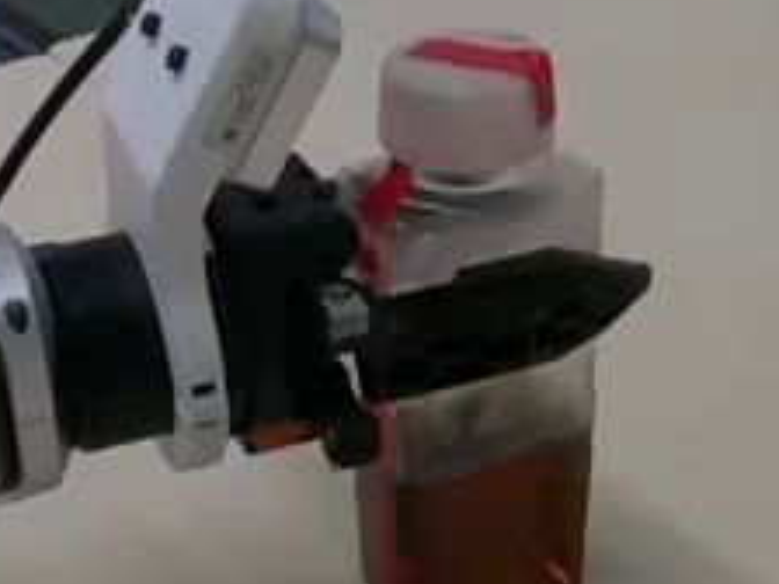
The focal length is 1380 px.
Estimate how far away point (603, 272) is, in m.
0.311
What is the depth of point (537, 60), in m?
0.307
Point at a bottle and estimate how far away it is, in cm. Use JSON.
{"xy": [481, 484], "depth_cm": 33.5}
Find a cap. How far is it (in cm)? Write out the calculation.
Location: (464, 102)
Edge pixels: (380, 104), (554, 104)
Apparent size = 554 − 380 = 174 px
Actual size ≈ 3.9 cm
Distance from the camera = focal length × actual size ÷ apparent size = 1380 × 3.9 ÷ 174 = 30.9 cm
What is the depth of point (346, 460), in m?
0.320
